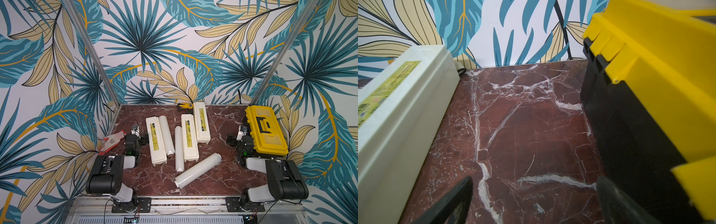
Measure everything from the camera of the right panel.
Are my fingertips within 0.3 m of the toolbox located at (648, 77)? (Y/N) Y
